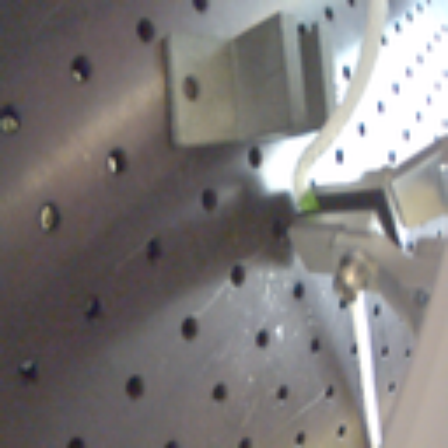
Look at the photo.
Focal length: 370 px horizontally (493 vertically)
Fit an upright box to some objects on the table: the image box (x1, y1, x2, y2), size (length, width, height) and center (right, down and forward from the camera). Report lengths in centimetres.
gray metal bracket: [164, 14, 336, 147]; [5.2, 3.0, 2.9]; [1.0, -3.6, 12.2] cm

